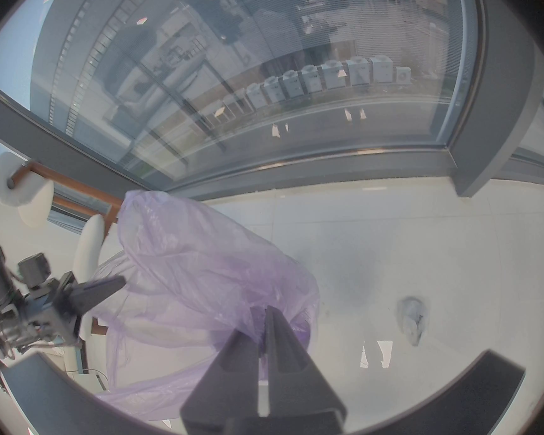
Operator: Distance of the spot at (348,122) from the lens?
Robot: The camera is 40.0cm from the spot at (348,122).
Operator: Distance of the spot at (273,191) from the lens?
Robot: The camera is 61.6cm from the spot at (273,191).
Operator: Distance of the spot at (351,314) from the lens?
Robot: The camera is 38.3cm from the spot at (351,314).
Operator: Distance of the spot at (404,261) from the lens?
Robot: The camera is 37.5cm from the spot at (404,261).
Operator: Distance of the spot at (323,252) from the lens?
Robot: The camera is 47.7cm from the spot at (323,252).
